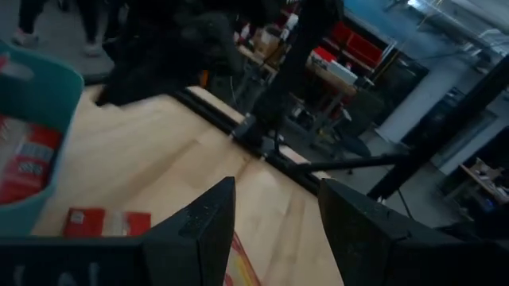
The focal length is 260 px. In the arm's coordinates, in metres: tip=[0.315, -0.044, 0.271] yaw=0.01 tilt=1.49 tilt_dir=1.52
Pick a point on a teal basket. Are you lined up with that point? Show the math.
Teal basket: pixel (40, 100)
Going straight down, the gripper lands: below the image
Offset right in the image ≈ -0.254 m
Offset up in the image ≈ 0.279 m
Image right, in the arm's axes = (cos(yaw), sin(yaw)) = (cos(0.01), sin(0.01)) = (1.000, 0.010)
Image up, in the arm's axes = (-sin(yaw), cos(yaw)) = (-0.010, 1.000)
Move = offset right × image right + offset up × image up = -0.254 × (1.000, 0.010) + 0.279 × (-0.010, 1.000) = (-0.257, 0.276) m
Goal = tip + move = (0.315, -0.044) + (-0.257, 0.276) = (0.058, 0.232) m
Distance to move = √((-0.257)² + 0.276²) = 0.377 m
Lined up (within 0.02 m)? 0.377 ≥ 0.02, so no
